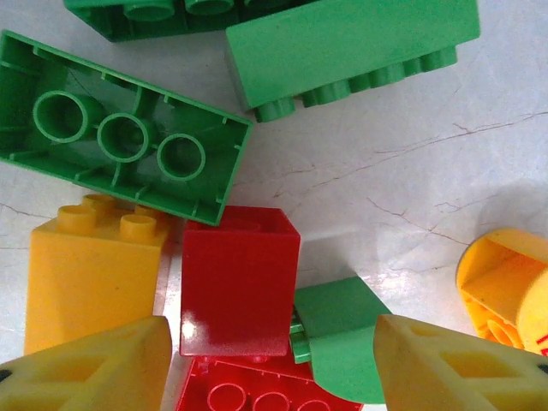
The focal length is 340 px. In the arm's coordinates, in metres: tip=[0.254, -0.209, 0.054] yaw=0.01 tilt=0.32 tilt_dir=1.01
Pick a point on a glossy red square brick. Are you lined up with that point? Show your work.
Glossy red square brick: pixel (238, 277)
Spot straight below the gripper: (269, 326)
Error right in the image ≈ -0.008 m
Error up in the image ≈ 0.015 m
Image right, in the arm's axes = (cos(yaw), sin(yaw)) = (cos(0.01), sin(0.01)) = (1.000, 0.010)
Image up, in the arm's axes = (-sin(yaw), cos(yaw)) = (-0.010, 1.000)
Move = error right × image right + error up × image up = -0.008 × (1.000, 0.010) + 0.015 × (-0.010, 1.000) = (-0.008, 0.015) m
New position = tip + move = (0.254, -0.209) + (-0.008, 0.015) = (0.246, -0.194) m
Distance to move = √((-0.008)² + 0.015²) = 0.017 m
Lined up (within 0.02 m)? 0.017 < 0.02, so yes
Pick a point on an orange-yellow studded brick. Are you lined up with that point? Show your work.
Orange-yellow studded brick: pixel (90, 270)
Spot straight below the gripper: (269, 326)
Error right in the image ≈ -0.047 m
Error up in the image ≈ 0.019 m
Image right, in the arm's axes = (cos(yaw), sin(yaw)) = (cos(0.01), sin(0.01)) = (1.000, 0.010)
Image up, in the arm's axes = (-sin(yaw), cos(yaw)) = (-0.010, 1.000)
Move = error right × image right + error up × image up = -0.047 × (1.000, 0.010) + 0.019 × (-0.010, 1.000) = (-0.047, 0.019) m
New position = tip + move = (0.254, -0.209) + (-0.047, 0.019) = (0.207, -0.190) m
Distance to move = √((-0.047)² + 0.019²) = 0.051 m
Lined up (within 0.02 m)? 0.051 ≥ 0.02, so no
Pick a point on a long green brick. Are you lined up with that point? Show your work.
Long green brick: pixel (121, 141)
Spot straight below the gripper: (269, 326)
Error right in the image ≈ -0.040 m
Error up in the image ≈ 0.052 m
Image right, in the arm's axes = (cos(yaw), sin(yaw)) = (cos(0.01), sin(0.01)) = (1.000, 0.010)
Image up, in the arm's axes = (-sin(yaw), cos(yaw)) = (-0.010, 1.000)
Move = error right × image right + error up × image up = -0.040 × (1.000, 0.010) + 0.052 × (-0.010, 1.000) = (-0.041, 0.052) m
New position = tip + move = (0.254, -0.209) + (-0.041, 0.052) = (0.213, -0.157) m
Distance to move = √((-0.041)² + 0.052²) = 0.066 m
Lined up (within 0.02 m)? 0.066 ≥ 0.02, so no
